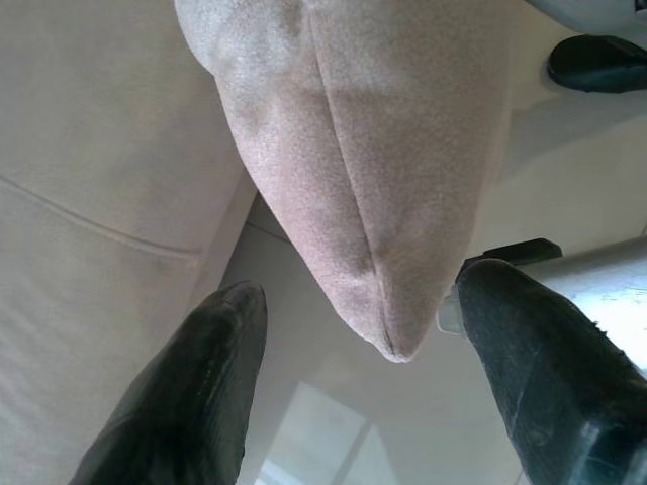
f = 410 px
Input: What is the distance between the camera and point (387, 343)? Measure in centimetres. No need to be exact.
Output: Measured from the camera, point (387, 343) is 10 cm away.
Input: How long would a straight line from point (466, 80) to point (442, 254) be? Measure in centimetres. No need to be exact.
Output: Point (466, 80) and point (442, 254) are 4 cm apart.
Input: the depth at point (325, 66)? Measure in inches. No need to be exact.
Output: The camera is separated from point (325, 66) by 4 in.
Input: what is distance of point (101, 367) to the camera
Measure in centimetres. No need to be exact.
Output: Point (101, 367) lies at roughly 34 cm from the camera.
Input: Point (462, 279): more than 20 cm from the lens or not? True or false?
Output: False
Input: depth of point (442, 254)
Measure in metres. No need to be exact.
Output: The camera sees point (442, 254) at a depth of 0.10 m.
